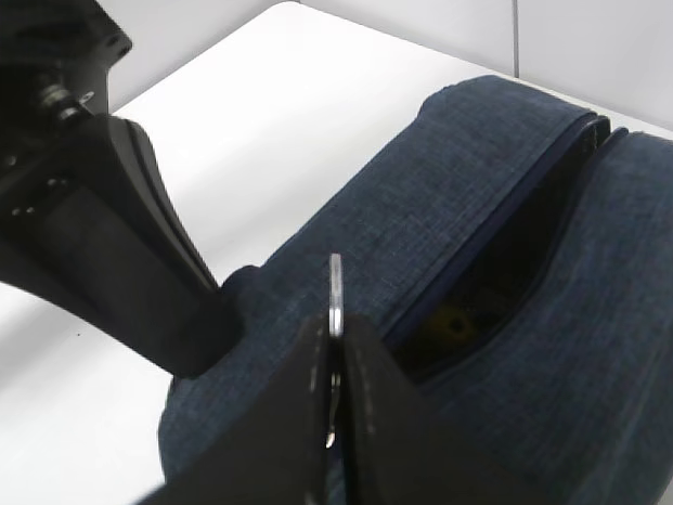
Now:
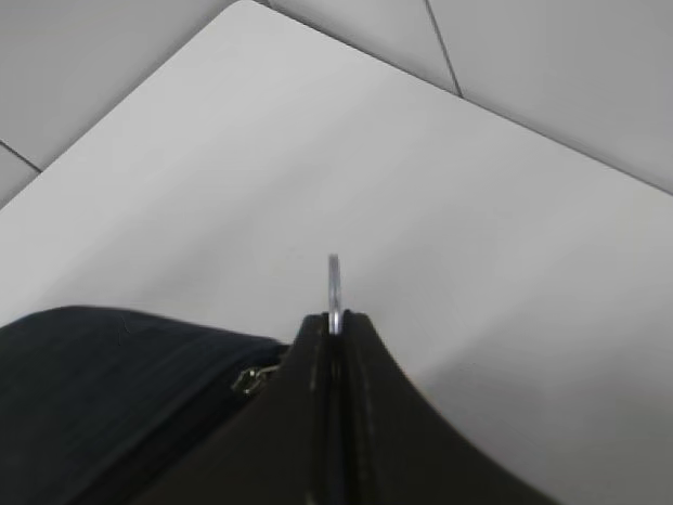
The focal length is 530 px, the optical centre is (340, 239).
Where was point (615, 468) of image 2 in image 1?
out of view
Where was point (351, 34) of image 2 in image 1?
[411, 32]
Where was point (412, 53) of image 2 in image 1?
[476, 45]
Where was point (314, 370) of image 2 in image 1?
on the gripper
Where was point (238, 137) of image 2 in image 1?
[314, 103]
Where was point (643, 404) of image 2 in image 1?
out of view
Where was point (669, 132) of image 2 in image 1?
out of view
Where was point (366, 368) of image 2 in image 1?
on the gripper
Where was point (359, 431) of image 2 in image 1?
on the gripper
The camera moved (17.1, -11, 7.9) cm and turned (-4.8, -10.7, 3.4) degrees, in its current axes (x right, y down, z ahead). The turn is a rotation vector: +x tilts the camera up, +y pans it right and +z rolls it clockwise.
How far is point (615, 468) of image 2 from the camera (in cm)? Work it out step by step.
Match in image 1: out of view, so can't triangulate
Depth by eye ≈ 22.3 cm
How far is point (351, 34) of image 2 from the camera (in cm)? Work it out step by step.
Match in image 1: (411, 32)
Lens distortion: small
With the camera's turn undone = (411, 32) rotated by (4.8, 10.7, -3.4) degrees = (505, -39)
Disparity in x = 505 - 351 = 154 px
Pixels from centre = 505 - 340 = 165 px
Depth = (focal length * move right - pixels from centre * move ahead) / disparity = (530 * 17.1 - 165 * 7.9) / 154 = (9063 - 1303.5) / 154 = 7759.5 / 154 = 50.4 cm
